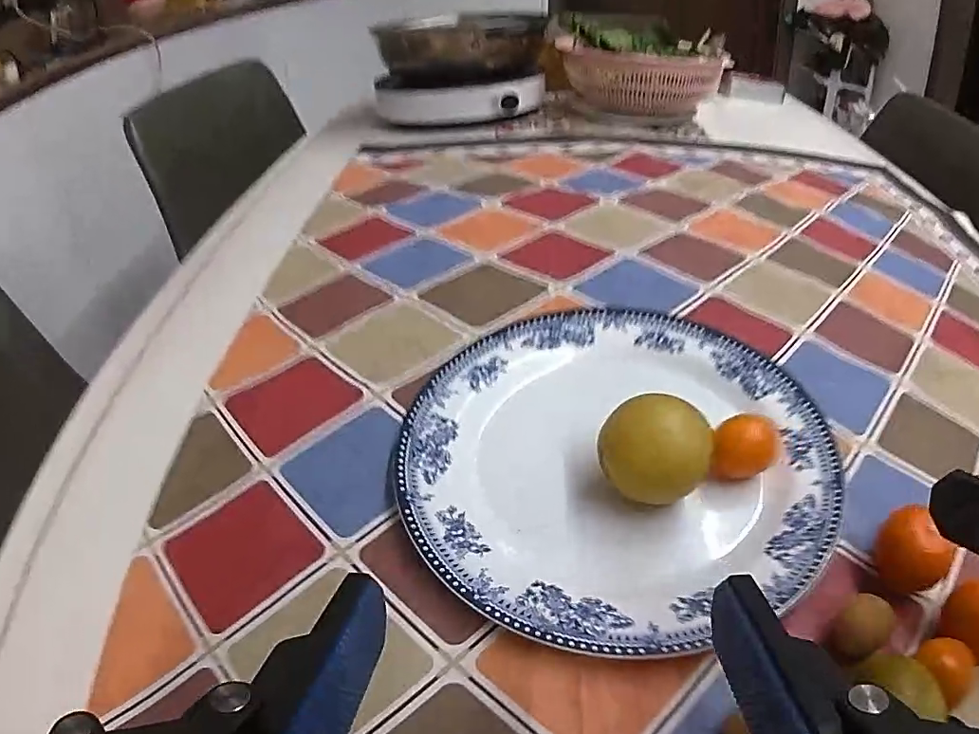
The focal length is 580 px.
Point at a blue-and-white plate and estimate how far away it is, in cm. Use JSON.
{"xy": [505, 498], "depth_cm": 26.8}
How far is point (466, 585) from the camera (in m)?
0.225
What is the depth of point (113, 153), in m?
0.802
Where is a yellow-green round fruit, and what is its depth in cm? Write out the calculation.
Location: (657, 437)
Endpoints: (615, 488), (695, 408)
Apparent size = √((695 - 615)² + (488 - 408)²) = 113 px
Actual size ≈ 4.7 cm
Distance from the camera = focal length × actual size / apparent size = 580 × 4.7 / 113 = 24.1 cm
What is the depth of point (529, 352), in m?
0.335
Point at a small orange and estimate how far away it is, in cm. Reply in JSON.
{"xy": [911, 553], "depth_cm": 21.4}
